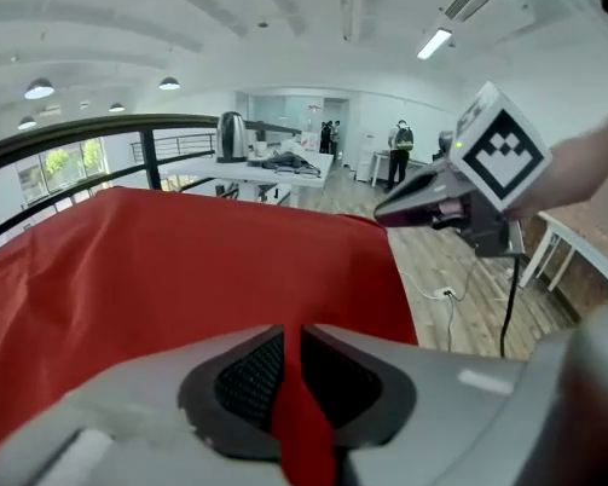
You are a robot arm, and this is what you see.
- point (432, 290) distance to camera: 1.32 m
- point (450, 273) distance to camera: 1.49 m
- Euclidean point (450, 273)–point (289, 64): 5.12 m
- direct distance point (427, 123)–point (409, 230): 3.30 m
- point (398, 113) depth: 3.45 m
